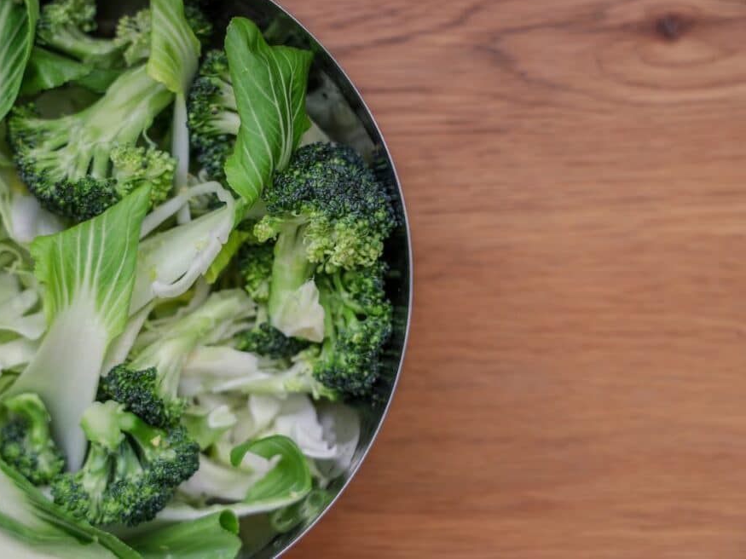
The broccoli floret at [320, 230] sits 43.0 centimetres from the camera.
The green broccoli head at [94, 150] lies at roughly 44.7 centimetres from the camera.
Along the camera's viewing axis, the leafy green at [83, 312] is 43.6 centimetres out.
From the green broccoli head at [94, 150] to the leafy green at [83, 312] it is 6.1 centimetres.
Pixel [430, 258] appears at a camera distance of 48.1 centimetres.
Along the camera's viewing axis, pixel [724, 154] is 48.8 centimetres out.
